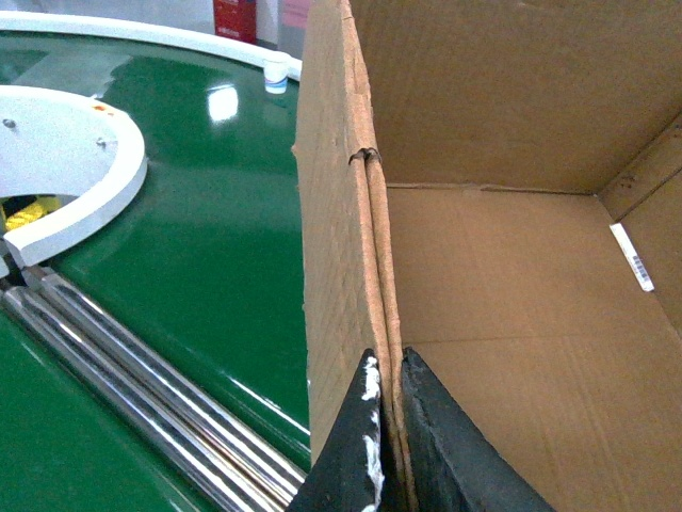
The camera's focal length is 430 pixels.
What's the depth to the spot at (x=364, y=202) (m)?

0.113 metres.

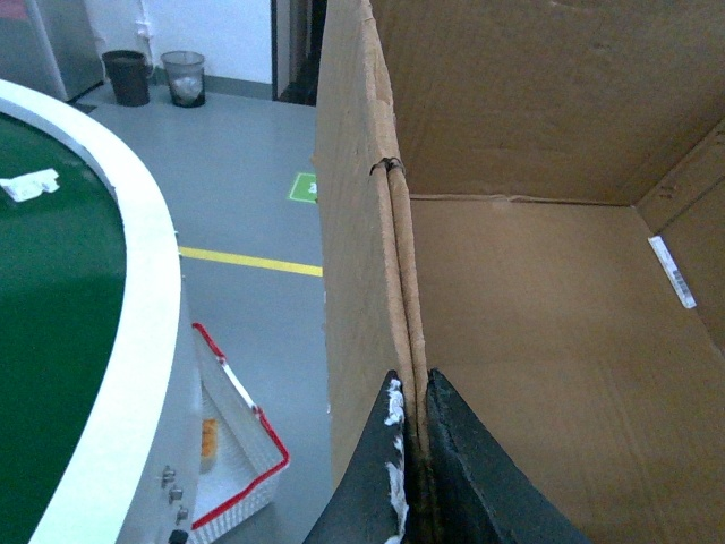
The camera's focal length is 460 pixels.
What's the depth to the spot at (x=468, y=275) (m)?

0.338 metres.

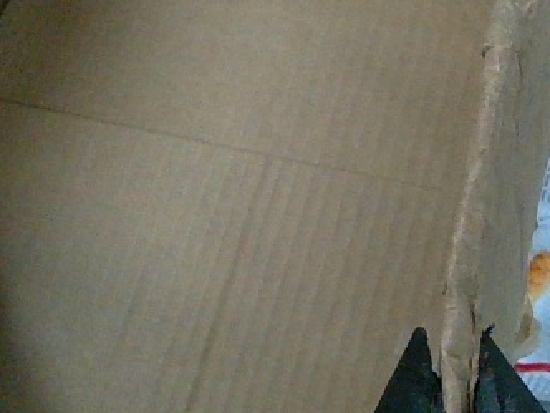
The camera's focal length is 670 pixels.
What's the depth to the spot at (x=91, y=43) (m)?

0.353 metres.

